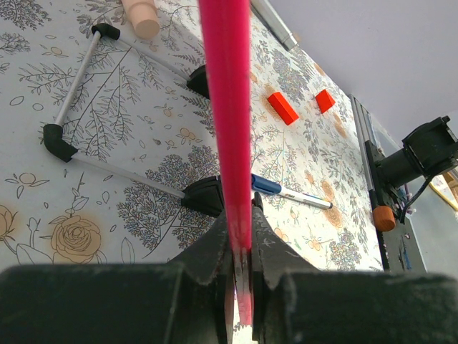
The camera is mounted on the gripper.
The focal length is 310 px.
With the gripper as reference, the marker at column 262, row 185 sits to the right.
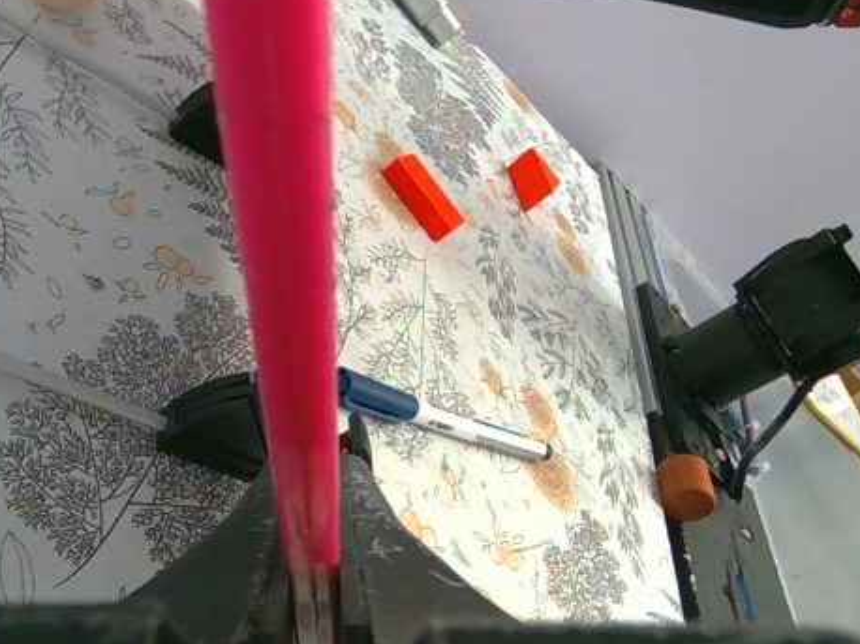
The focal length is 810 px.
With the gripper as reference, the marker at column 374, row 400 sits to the right.
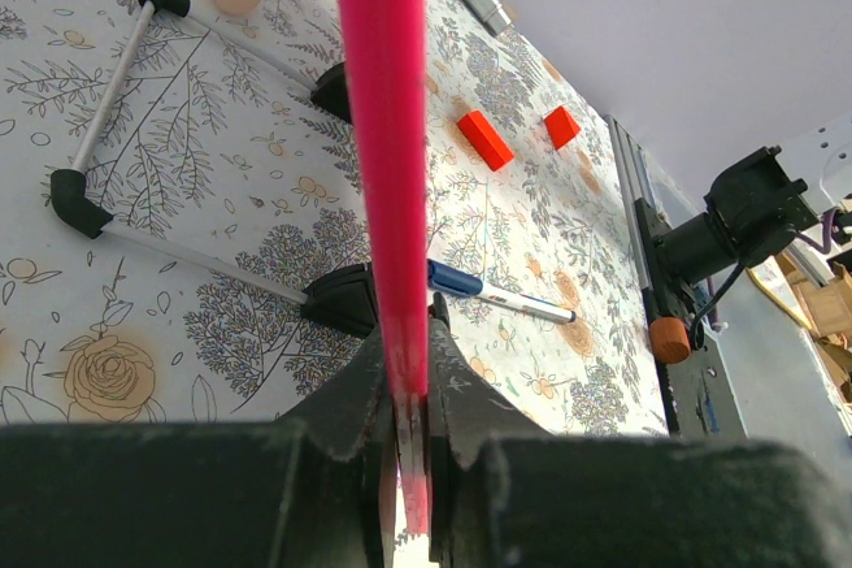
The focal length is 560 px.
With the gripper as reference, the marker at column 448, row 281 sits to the right.
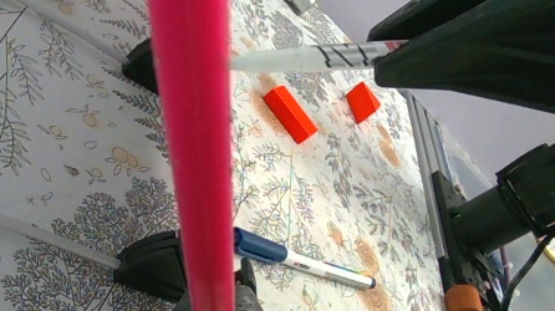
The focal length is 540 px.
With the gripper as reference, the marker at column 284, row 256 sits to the right.
